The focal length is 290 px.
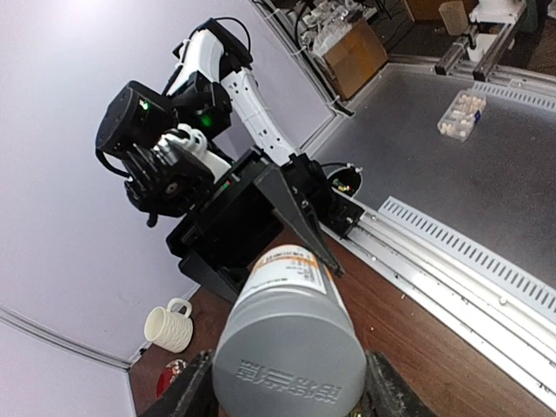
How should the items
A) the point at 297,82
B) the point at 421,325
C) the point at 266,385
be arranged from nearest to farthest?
the point at 266,385 < the point at 421,325 < the point at 297,82

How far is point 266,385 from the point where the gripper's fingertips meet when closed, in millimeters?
13

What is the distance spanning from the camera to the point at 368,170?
59.6 cm

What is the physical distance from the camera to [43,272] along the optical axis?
1.822ft

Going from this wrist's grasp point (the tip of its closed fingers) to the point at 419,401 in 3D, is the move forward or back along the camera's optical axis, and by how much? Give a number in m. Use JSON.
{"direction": "back", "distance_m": 0.033}

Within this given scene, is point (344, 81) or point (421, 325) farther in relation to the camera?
point (344, 81)

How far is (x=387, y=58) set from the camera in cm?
77.3

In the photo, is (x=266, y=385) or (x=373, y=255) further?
(x=373, y=255)

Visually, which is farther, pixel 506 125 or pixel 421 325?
pixel 506 125

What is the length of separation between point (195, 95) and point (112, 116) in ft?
0.314

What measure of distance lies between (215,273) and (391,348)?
319 mm

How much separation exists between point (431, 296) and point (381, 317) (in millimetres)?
83

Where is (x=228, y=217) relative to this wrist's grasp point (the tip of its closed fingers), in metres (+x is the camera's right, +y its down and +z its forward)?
(-0.040, -0.053, 0.103)

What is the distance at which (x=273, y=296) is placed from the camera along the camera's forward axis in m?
0.095

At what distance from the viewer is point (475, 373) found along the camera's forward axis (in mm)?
288

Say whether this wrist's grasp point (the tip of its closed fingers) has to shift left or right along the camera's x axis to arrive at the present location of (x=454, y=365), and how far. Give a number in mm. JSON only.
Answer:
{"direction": "right", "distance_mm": 224}

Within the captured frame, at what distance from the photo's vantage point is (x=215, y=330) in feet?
2.000

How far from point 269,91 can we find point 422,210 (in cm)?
45.4

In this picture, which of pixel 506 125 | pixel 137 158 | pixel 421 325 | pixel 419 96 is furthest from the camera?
pixel 419 96

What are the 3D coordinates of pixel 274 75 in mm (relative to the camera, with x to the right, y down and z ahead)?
(-29, -346, 656)

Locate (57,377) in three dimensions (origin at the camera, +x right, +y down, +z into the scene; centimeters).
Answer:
(-60.1, 42.1, 52.9)

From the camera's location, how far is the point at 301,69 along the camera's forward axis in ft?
2.237

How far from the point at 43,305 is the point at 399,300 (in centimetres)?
85.6

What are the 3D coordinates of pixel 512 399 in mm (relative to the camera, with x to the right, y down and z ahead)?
(280, 225, 239)

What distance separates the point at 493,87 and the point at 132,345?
120.0 cm

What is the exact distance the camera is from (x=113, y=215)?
60.6cm

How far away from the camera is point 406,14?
2.524 meters
